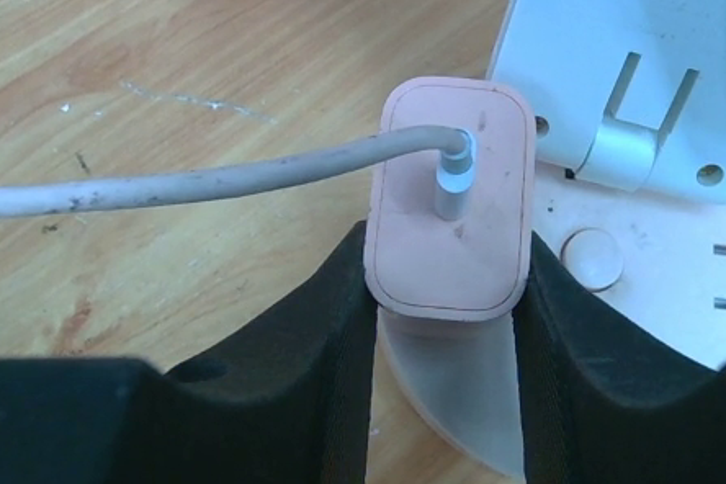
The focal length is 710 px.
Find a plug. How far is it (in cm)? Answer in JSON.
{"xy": [450, 200], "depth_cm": 11.0}
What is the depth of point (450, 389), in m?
0.165
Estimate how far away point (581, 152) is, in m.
0.152
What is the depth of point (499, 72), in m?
0.144
